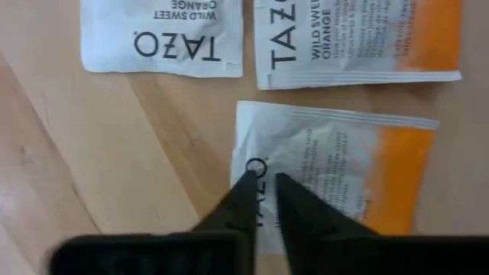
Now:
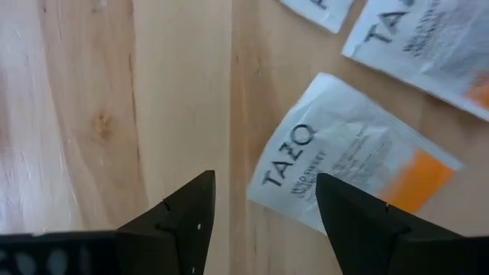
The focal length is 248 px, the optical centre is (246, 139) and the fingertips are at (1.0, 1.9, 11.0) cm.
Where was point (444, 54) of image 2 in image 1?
[353, 43]
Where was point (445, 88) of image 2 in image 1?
[375, 72]
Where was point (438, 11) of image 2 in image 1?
[324, 8]
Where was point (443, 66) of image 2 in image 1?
[359, 53]
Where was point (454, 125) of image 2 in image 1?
[409, 99]
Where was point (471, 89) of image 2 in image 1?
[401, 60]
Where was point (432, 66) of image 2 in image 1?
[349, 60]
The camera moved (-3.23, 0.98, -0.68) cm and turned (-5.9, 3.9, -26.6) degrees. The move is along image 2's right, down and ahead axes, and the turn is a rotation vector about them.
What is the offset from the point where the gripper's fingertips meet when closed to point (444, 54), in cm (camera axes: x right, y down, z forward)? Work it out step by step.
Match in image 1: (353, 43)
Lens distortion: small
With the camera's turn undone = (353, 43) rotated by (5.9, -3.9, 26.6) degrees = (374, 73)
Disparity in x = 374 − 444 = -70 px
Pixels from centre = 374 − 246 = 128 px
Depth = (focal length × move right − pixels from centre × move ahead) ÷ disparity = (248 × (-3.23) − 128 × (-0.68)) ÷ (-70) = (-801.04 − (-87.04)) ÷ (-70) = -714 ÷ (-70) = 10.2 cm
Right of the camera = (x − centre x) × depth ÷ focal length = (444 − 246) × 10.2 ÷ 248 = 8.1 cm
Down from the camera = (y − centre y) × depth ÷ focal length = (54 − 139) × 10.2 ÷ 248 = -3.5 cm
From the fingertips = (right, down, depth) − fingertips = (8.1, -3.5, 10.2) − (1.0, 1.9, 11.0) = (7.1, -5.4, -0.8) cm
Is that point where the fingertips would close? no
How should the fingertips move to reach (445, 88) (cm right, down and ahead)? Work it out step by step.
Match in image 1: (375, 72)
Lens distortion: small
With the camera's turn undone = (375, 72) rotated by (5.9, -3.9, 26.6) degrees = (379, 109)
Disparity in x = 379 − 445 = -66 px
Pixels from centre = 379 − 246 = 133 px
Depth = (focal length × move right − pixels from centre × move ahead) ÷ disparity = (248 × (-3.23) − 133 × (-0.68)) ÷ (-66) = (-801.04 − (-90.44)) ÷ (-66) = -710.6 ÷ (-66) = 10.8 cm
Right of the camera = (x − centre x) × depth ÷ focal length = (445 − 246) × 10.8 ÷ 248 = 8.7 cm
Down from the camera = (y − centre y) × depth ÷ focal length = (88 − 139) × 10.8 ÷ 248 = -2.2 cm
From the fingertips = (right, down, depth) − fingertips = (8.7, -2.2, 10.8) − (1.0, 1.9, 11.0) = (7.7, -4.1, -0.2) cm
Is that point where the fingertips would close? no
